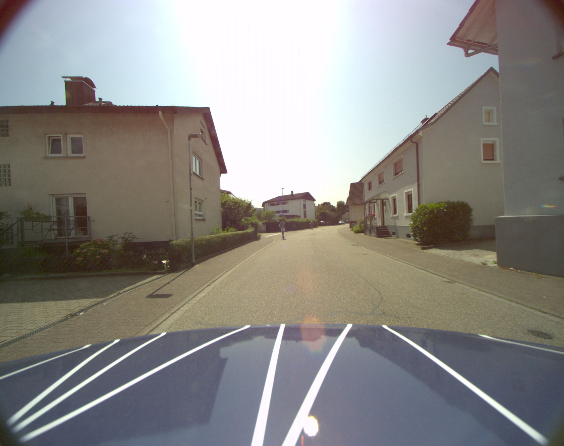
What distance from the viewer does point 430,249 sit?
8961 mm

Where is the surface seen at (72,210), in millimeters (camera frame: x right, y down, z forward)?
(-9772, -689, 9199)

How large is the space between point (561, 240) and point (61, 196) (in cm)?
1698

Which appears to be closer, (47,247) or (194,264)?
(194,264)

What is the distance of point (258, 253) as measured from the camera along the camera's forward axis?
1121 cm

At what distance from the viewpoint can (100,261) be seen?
21.1 feet

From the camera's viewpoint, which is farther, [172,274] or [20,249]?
[20,249]

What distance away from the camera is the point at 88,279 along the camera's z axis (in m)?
6.03

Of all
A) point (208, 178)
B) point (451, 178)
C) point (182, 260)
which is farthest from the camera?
point (208, 178)

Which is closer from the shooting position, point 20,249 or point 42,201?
point 20,249

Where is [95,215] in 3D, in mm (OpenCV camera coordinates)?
(-8592, -470, 9091)

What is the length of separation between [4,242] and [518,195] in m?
16.8

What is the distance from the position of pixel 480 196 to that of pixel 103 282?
57.8 ft

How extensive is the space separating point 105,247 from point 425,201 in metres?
14.6

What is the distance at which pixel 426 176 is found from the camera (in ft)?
34.9

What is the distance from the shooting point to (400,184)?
13.6 meters

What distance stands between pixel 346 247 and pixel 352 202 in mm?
27273

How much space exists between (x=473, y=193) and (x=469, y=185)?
54 centimetres

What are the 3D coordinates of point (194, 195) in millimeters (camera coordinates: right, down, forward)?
(-5239, -1771, 11767)

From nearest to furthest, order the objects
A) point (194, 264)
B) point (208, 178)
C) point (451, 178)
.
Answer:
point (194, 264), point (451, 178), point (208, 178)

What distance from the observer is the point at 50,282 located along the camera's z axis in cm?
593

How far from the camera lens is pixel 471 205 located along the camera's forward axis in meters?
11.0

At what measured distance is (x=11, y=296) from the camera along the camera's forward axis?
4988 mm
